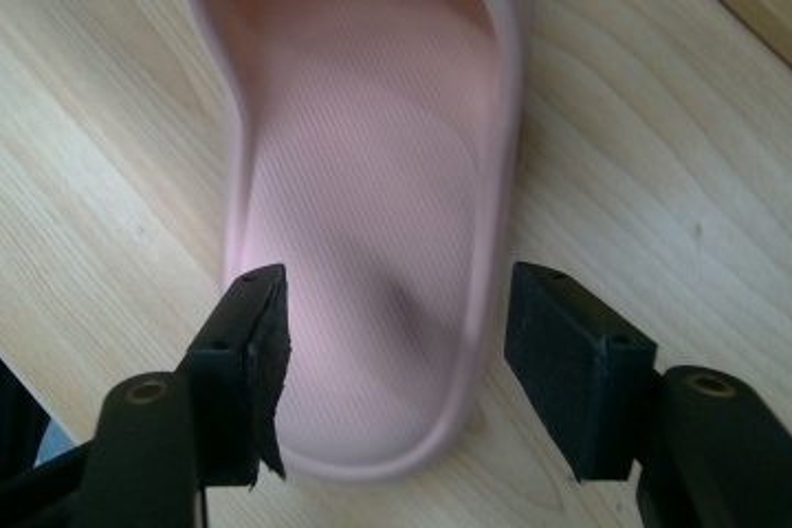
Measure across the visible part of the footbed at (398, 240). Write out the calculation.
Actual size ≈ 8.4 cm
Opposite edges: (225, 240), (500, 240)
Size in pixels = 500 - 225 = 275 px
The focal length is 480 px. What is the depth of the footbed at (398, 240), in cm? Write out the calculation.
Distance = focal length * actual size / size in pixels = 480 * 8.4 / 275 = 14.7 cm
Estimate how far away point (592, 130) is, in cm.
16.9
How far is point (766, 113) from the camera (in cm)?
16.5
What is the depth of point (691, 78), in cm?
16.7
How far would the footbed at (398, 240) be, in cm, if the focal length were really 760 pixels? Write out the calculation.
Distance = focal length * actual size / size in pixels = 760 * 8.4 / 275 = 23.2 cm
